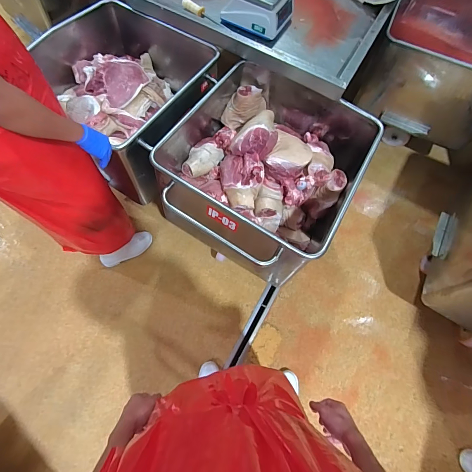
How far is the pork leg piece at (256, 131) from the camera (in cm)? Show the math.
Endpoints: (270, 110), (235, 154)
Actual size ≈ 22.2 cm
Apparent size = √((270 - 235)² + (154 - 110)²) = 56 px
Focal length ≈ 310 px
Distance = focal length × actual size / apparent size = 310 × 22.2 / 56 = 122.9 cm
